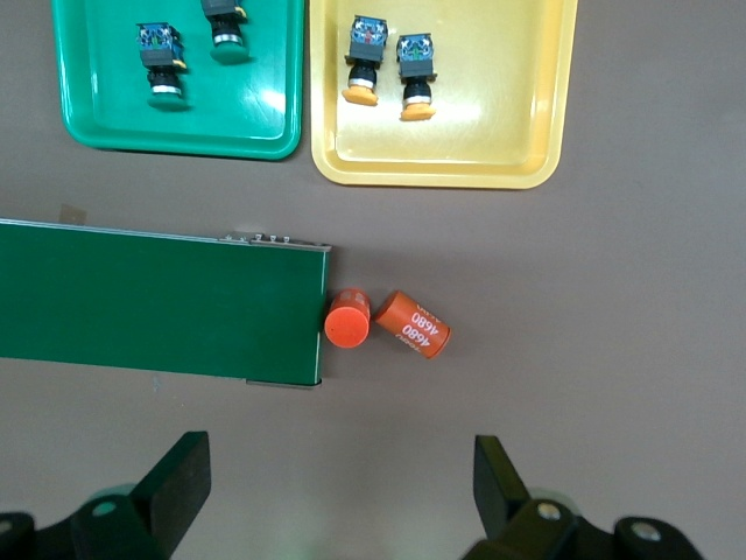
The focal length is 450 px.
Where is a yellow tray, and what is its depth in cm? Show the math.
Pixel: (504, 51)
Endpoints: (311, 94), (565, 94)
Apparent size = 565 − 311 = 254 px
Physical size ≈ 26.4 cm
Depth = focal length × physical size ÷ apparent size = 450 × 26.4 ÷ 254 = 46.8 cm
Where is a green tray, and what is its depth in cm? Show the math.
Pixel: (245, 105)
Endpoints: (60, 79), (301, 79)
Apparent size = 301 − 60 = 241 px
Physical size ≈ 25.1 cm
Depth = focal length × physical size ÷ apparent size = 450 × 25.1 ÷ 241 = 46.9 cm
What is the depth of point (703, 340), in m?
0.552
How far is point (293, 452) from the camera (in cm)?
59.2
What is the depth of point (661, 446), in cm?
58.8
